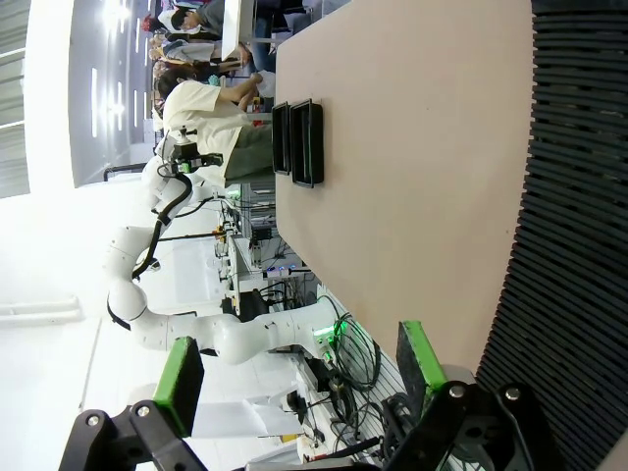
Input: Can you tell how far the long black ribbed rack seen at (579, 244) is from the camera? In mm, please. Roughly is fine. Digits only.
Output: 226
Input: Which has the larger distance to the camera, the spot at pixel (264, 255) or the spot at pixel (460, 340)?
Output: spot at pixel (264, 255)
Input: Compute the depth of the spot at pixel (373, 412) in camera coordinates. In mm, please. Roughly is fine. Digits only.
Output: 938
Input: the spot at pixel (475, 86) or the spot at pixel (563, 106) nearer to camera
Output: spot at pixel (563, 106)
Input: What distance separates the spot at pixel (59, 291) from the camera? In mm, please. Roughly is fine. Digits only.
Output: 3467
